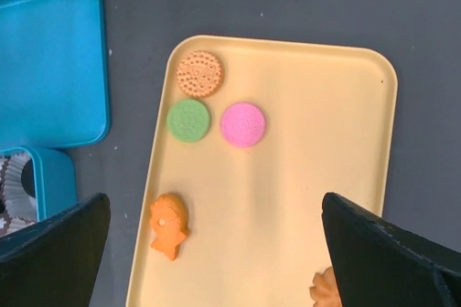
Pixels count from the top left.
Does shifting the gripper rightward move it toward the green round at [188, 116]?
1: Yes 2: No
2
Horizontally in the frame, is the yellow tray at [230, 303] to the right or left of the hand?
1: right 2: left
1
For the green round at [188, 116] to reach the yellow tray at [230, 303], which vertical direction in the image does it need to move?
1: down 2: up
1
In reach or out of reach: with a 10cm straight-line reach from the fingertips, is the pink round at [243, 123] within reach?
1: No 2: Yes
1
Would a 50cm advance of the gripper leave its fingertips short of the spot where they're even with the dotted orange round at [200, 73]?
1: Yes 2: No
2
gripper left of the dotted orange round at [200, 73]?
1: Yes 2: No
2
